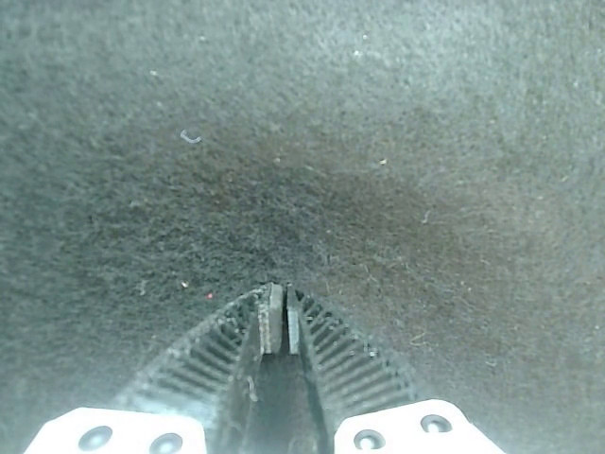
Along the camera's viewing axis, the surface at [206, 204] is 5.1 inches out.
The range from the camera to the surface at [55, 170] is 4.9 inches.
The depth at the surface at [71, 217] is 4.9 inches.
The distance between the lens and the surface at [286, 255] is 5.3 inches.
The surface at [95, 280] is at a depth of 5.0 inches.
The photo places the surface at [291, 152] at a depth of 5.1 inches.
